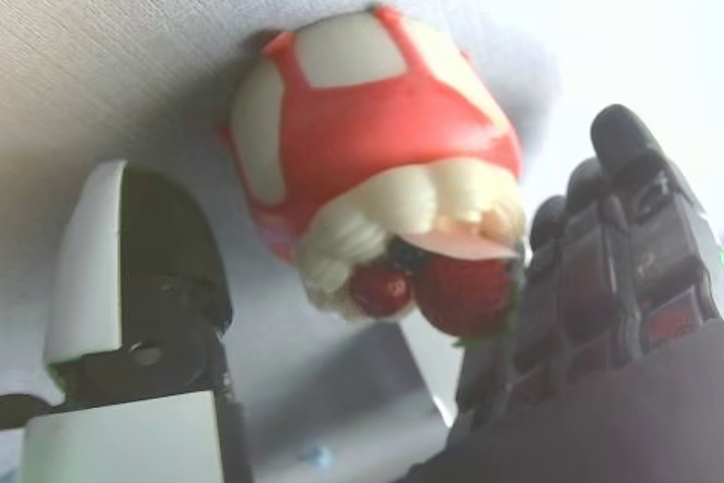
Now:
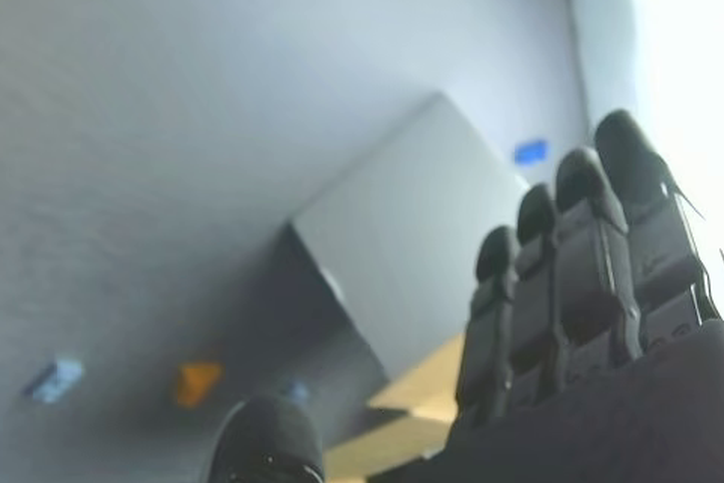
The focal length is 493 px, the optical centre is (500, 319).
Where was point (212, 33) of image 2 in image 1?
hidden
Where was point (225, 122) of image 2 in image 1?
hidden
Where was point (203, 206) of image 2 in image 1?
[287, 297]
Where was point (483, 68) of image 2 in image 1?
[699, 144]
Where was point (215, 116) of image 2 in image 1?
hidden
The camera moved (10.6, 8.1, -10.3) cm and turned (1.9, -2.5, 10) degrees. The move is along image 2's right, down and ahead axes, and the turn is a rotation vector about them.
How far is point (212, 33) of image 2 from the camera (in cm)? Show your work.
Match in image 1: hidden, so can't triangulate
Depth by eye ~ 23.3 cm
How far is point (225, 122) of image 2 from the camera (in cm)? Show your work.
Match in image 1: hidden, so can't triangulate
Depth by eye ~ 27.0 cm
